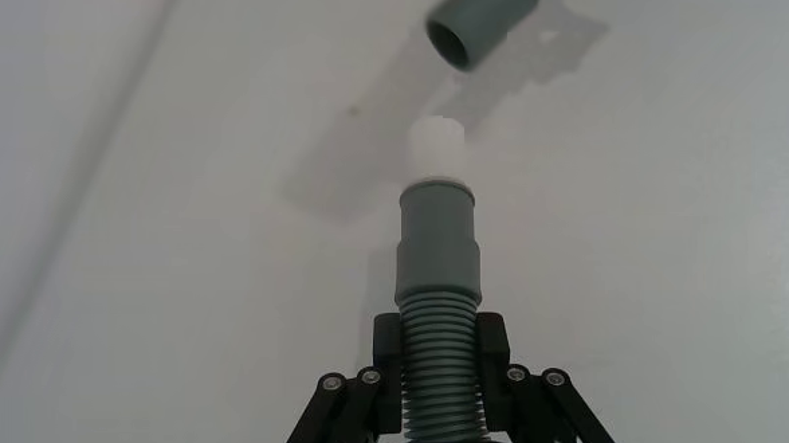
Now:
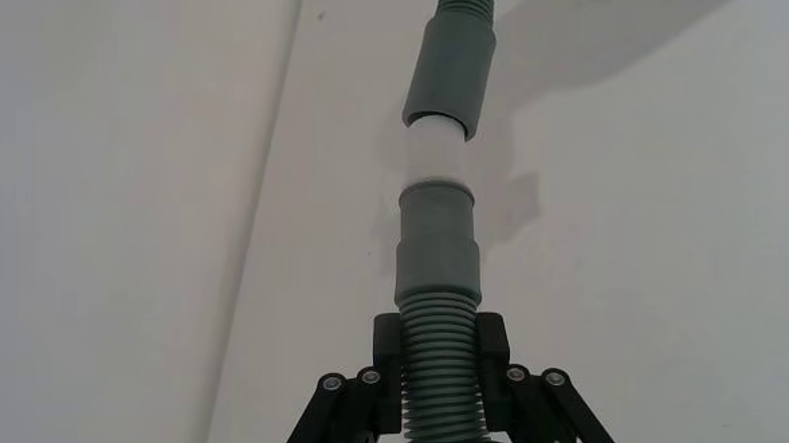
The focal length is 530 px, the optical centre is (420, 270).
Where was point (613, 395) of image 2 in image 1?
hidden
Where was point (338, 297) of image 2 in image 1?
[189, 162]
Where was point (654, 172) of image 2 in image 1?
[633, 135]
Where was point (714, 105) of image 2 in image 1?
[722, 81]
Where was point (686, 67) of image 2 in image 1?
[704, 27]
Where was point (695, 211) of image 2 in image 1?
[668, 196]
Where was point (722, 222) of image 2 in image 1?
[694, 219]
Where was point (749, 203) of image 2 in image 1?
[730, 207]
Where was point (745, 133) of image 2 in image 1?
[747, 125]
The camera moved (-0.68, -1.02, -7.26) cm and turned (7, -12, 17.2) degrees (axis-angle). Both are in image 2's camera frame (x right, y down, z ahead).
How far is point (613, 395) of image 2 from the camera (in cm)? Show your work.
Same point in image 1: hidden, so can't triangulate
Depth by eye ≈ 23.2 cm
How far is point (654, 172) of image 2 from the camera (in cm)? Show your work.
Same point in image 1: (633, 135)
Lens distortion: small
Corrected for the turn = (633, 135) rotated by (-7, 12, -17.2) degrees = (719, 113)
Parallax in x = 719 - 654 = 65 px
Pixels from centre = 719 - 420 = 299 px
Depth = (focal length · move right - pixels from centre · move ahead) / parallax = (530 · (-0.68) - 299 · (-7.26)) / 65 = (-360.4 - (-2170.74)) / 65 = 1810.34 / 65 = 27.9 cm
